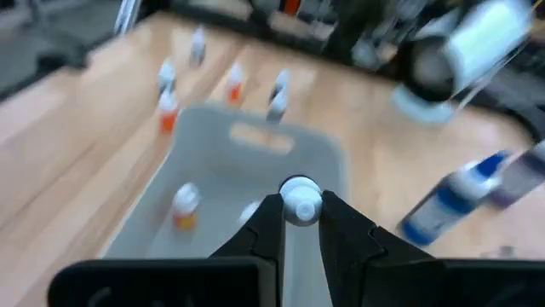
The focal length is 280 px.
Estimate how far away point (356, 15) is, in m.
0.476
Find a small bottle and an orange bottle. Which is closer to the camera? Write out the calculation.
Small bottle: pixel (464, 188), depth ≈ 22.0 cm
Orange bottle: pixel (167, 101), depth ≈ 29.0 cm
Comparison: 22.0 < 29.0
Answer: small bottle
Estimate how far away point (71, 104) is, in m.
0.307
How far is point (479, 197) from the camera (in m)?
0.218
